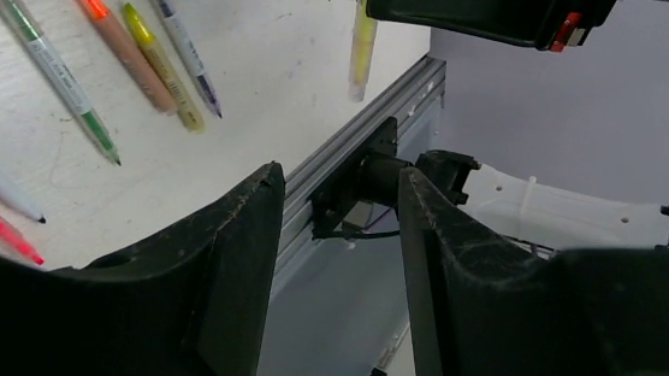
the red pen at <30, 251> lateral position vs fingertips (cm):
17.3 left
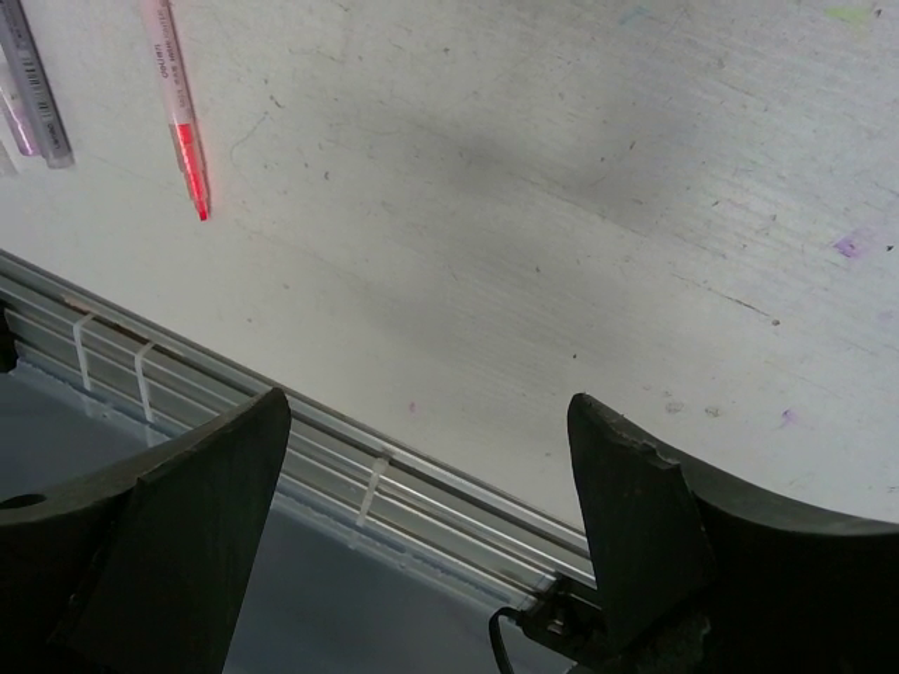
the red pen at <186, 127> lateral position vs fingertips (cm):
10.7 left
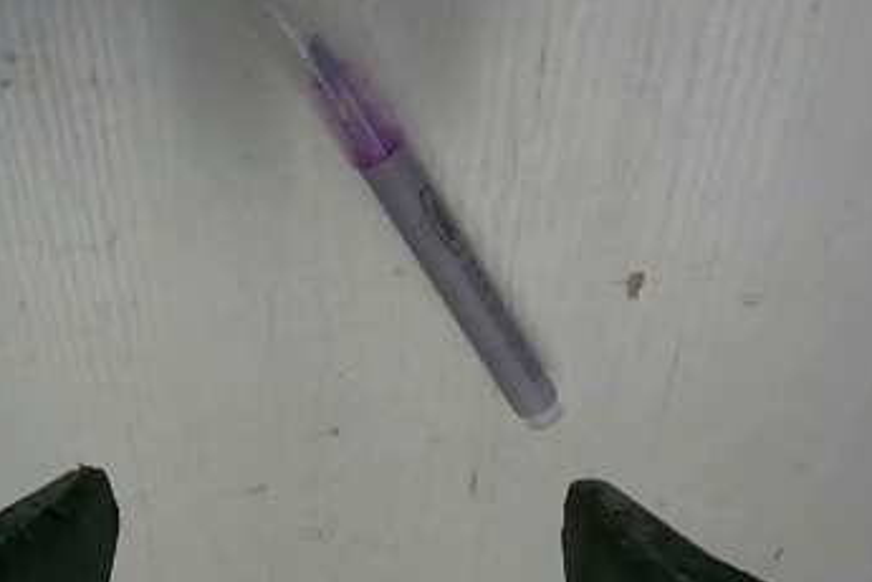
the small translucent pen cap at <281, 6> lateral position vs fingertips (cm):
1.0 left
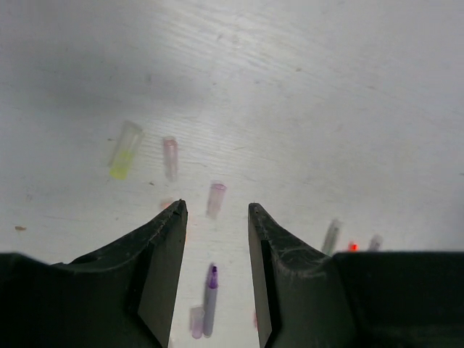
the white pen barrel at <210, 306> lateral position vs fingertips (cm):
1.2 left
